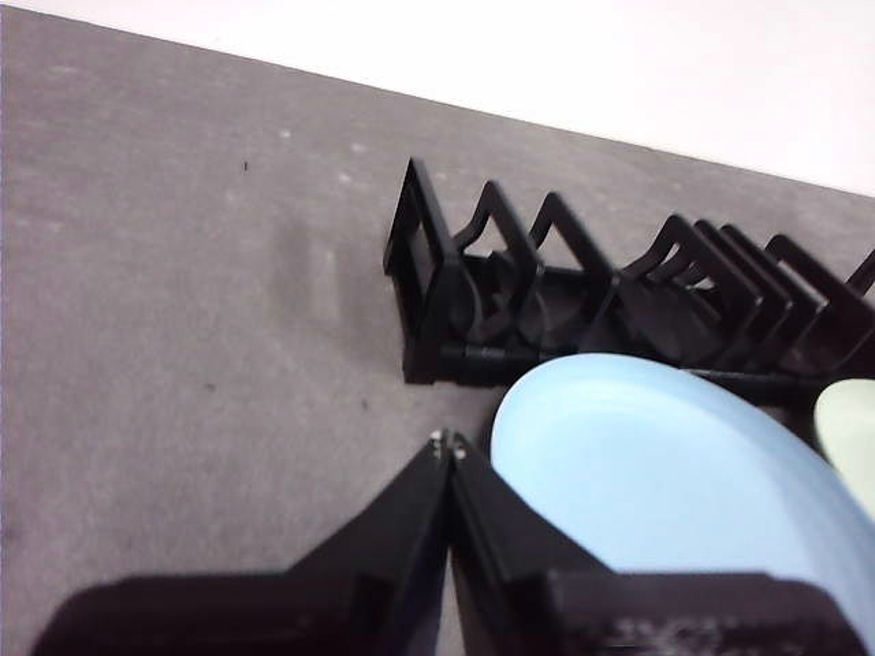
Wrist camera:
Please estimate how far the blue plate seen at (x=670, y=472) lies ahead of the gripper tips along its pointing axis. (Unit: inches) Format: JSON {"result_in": 6.8}
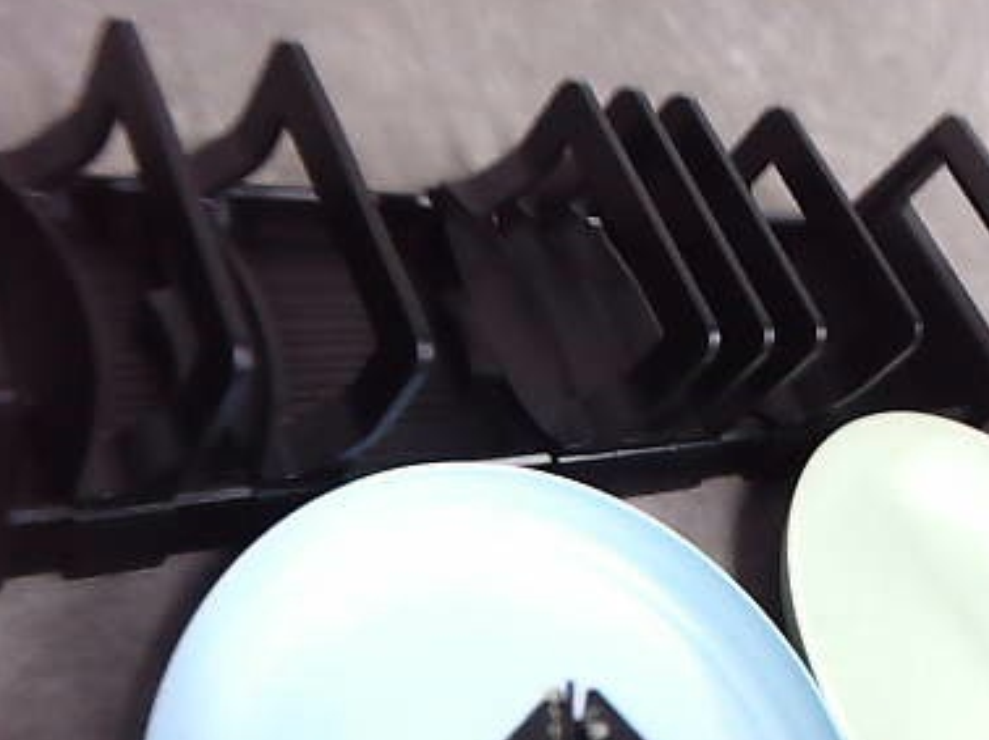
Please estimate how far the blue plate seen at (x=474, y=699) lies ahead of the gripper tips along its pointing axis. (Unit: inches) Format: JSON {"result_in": 6.7}
